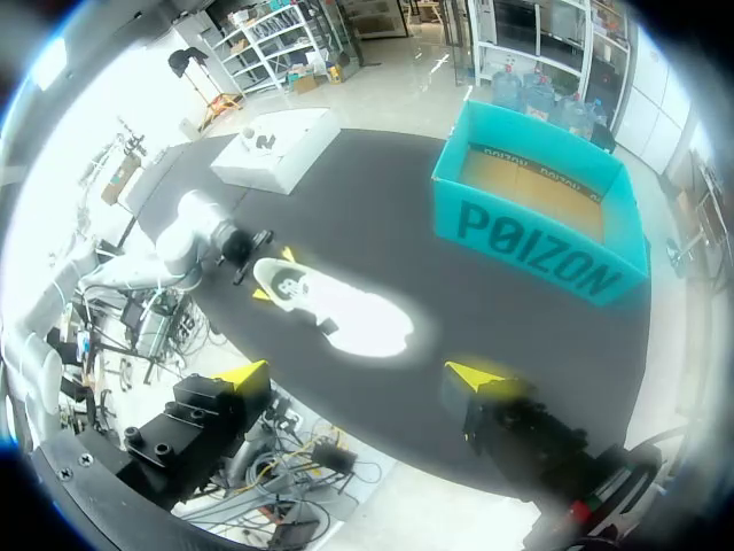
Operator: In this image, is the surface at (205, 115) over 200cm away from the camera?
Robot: Yes
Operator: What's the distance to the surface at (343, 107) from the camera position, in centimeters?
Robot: Roughly 217.5cm from the viewpoint.
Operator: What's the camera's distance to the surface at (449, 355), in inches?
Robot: It's roughly 14.6in from the lens.
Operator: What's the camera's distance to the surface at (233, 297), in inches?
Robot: About 21.4in from the camera.
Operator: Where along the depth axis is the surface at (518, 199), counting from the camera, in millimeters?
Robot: 424mm or so.
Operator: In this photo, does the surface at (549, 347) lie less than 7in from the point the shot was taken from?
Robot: No
